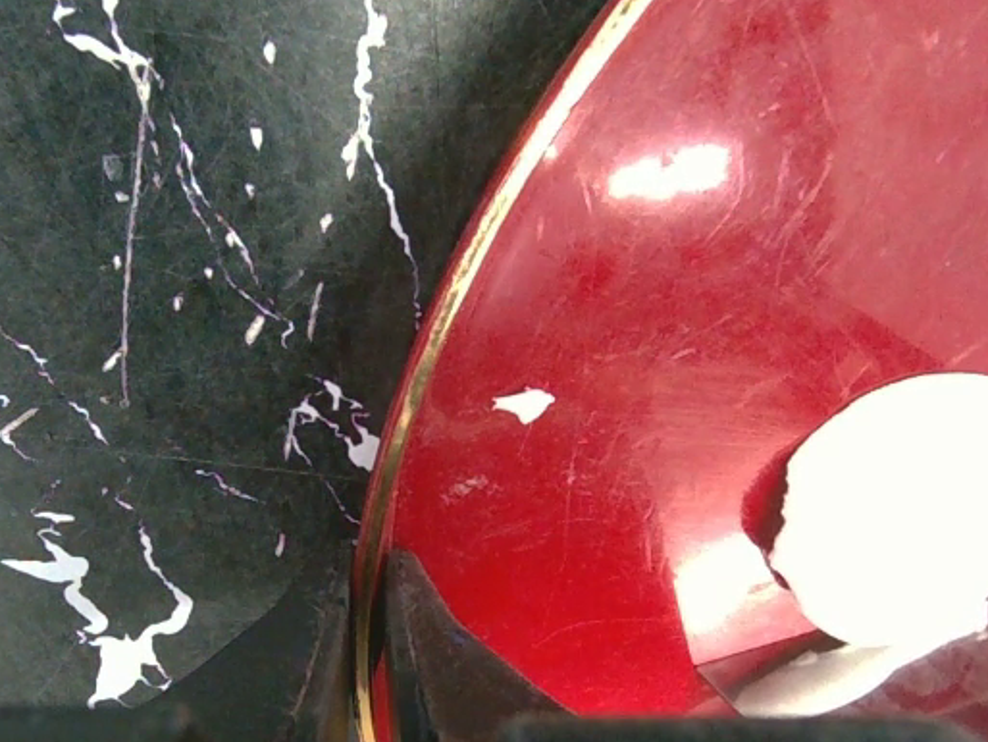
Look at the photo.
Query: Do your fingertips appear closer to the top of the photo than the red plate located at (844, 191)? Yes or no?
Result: No.
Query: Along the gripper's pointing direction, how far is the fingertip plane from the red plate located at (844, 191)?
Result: 2.9 cm.
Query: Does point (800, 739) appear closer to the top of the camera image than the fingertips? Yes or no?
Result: No.
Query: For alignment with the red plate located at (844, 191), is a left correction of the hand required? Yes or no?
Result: No.
